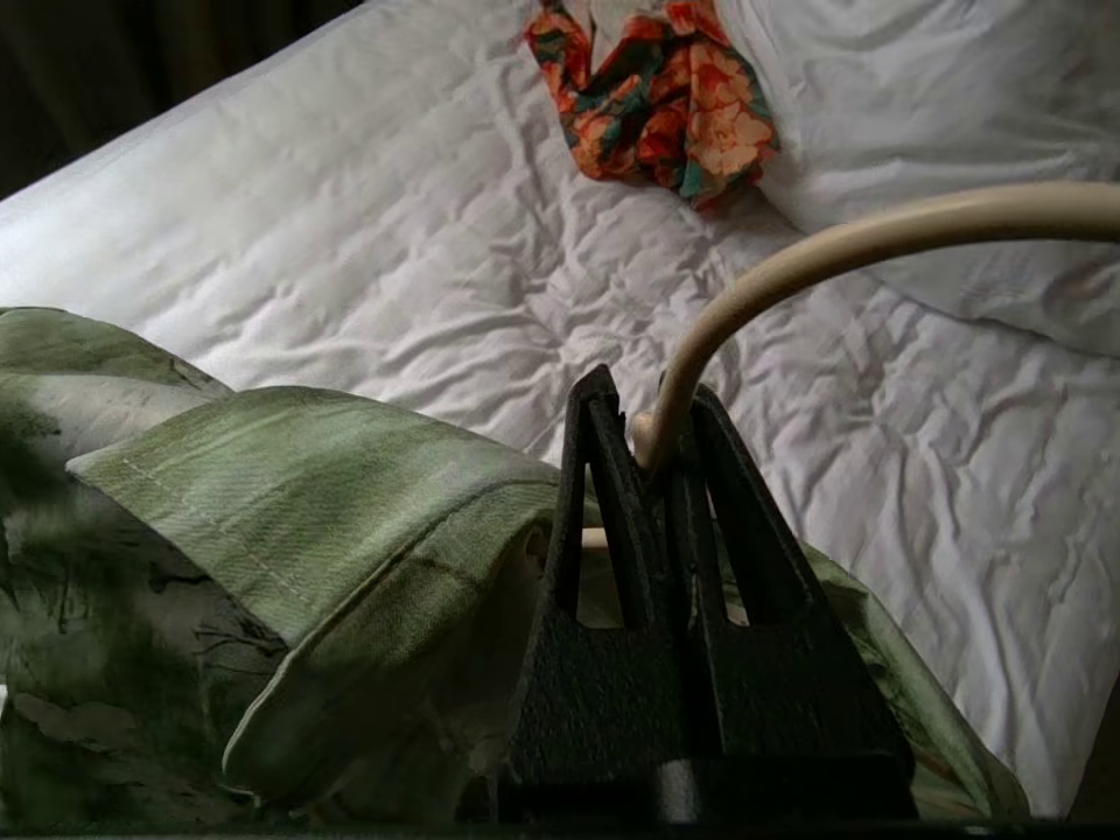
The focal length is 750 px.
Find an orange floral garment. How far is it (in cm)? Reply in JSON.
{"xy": [666, 120], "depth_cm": 87.0}
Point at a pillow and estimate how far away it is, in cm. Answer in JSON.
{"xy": [937, 97], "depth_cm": 79.5}
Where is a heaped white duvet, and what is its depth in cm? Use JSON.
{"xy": [345, 231], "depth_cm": 81.5}
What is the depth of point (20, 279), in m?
0.713
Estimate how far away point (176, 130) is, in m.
0.831
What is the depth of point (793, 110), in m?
0.869
